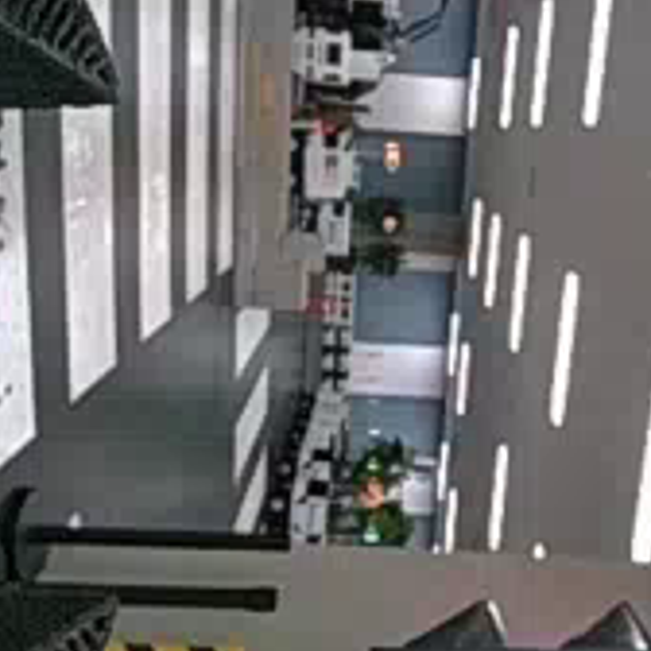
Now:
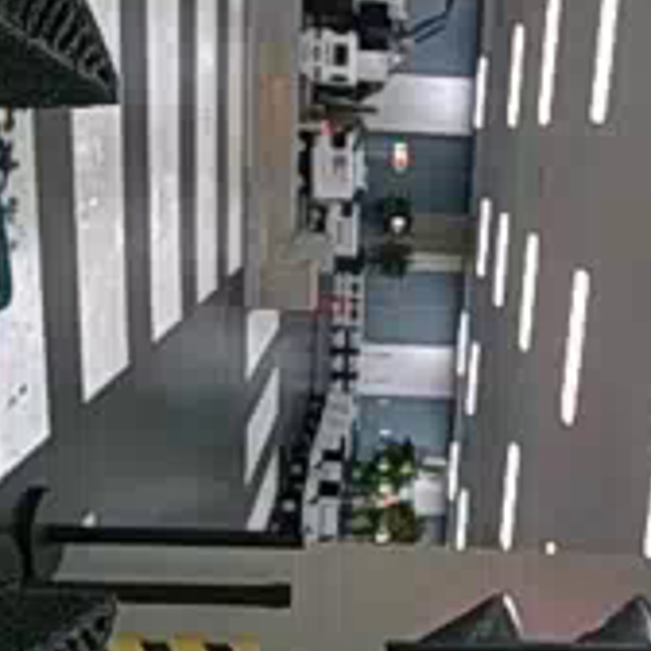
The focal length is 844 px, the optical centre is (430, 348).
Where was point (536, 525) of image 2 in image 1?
[524, 526]
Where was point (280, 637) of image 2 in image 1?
[265, 640]
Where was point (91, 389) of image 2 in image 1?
[77, 389]
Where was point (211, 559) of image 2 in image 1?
[195, 561]
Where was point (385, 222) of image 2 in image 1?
[377, 222]
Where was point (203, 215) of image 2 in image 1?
[193, 214]
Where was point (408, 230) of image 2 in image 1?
[400, 230]
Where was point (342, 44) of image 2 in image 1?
[336, 43]
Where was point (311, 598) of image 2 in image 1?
[297, 602]
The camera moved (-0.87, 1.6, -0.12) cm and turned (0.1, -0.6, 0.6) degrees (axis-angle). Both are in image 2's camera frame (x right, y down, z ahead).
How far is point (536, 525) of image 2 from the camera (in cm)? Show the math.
Match in image 1: (524, 526)
Lens distortion: small
Without the rotation = (524, 526) rotated by (-0.1, 0.6, -0.6) degrees = (535, 527)
Disparity in y = 527 - 525 = 2 px, too small to triangulate
Depth ~ 783.1 cm
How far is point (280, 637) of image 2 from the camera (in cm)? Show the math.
Match in image 1: (265, 640)
Lens distortion: small
Without the rotation = (265, 640) rotated by (-0.1, 0.6, -0.6) degrees = (277, 643)
Disparity in y = 643 - 637 = 6 px, too small to triangulate
Depth ~ 267.6 cm
